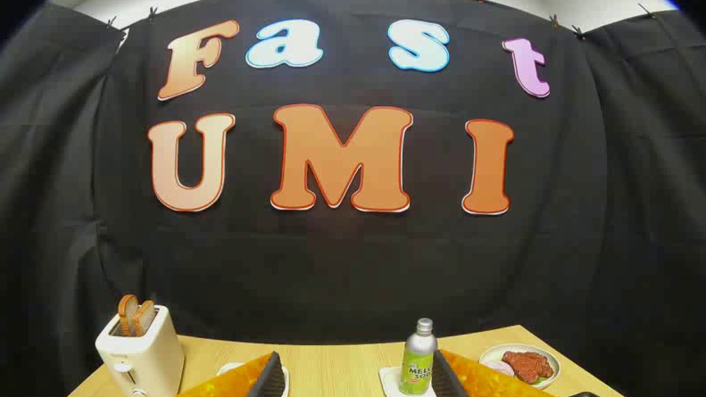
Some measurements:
* **pixel (172,210) distance from viewpoint (cm):** 72.0
* **estimated 3D distance, pixel (344,264) to pixel (493,117) (cm):** 62.9
* **pixel (284,299) range from camera (cm):** 73.1
